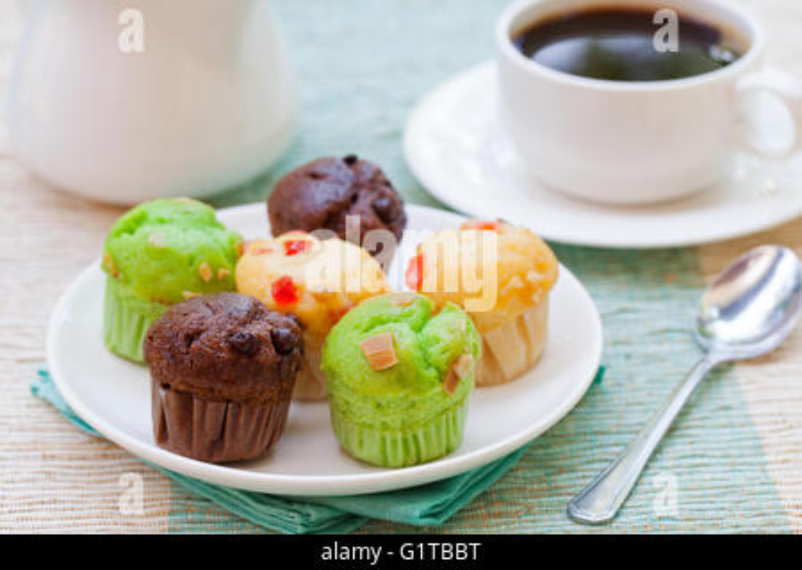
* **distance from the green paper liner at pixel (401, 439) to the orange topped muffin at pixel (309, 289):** 5.9 cm.
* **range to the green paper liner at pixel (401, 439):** 45.2 cm.
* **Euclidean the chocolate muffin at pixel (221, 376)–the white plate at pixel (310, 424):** 4.1 cm.
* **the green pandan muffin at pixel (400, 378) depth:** 44.8 cm.
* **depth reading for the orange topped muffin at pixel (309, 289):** 48.2 cm.
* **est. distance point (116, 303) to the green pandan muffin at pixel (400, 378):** 10.4 cm.
